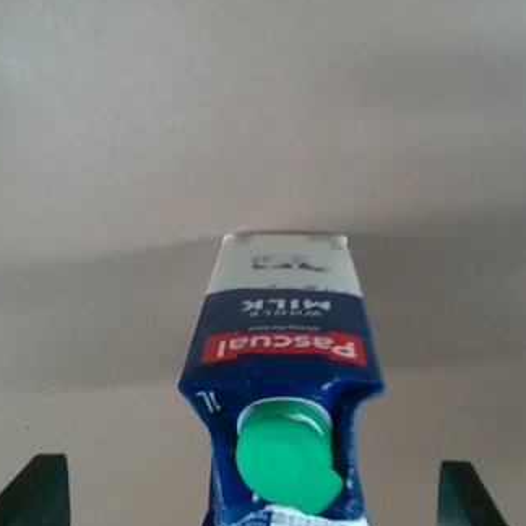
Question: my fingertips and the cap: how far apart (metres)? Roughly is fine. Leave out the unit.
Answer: 0.03

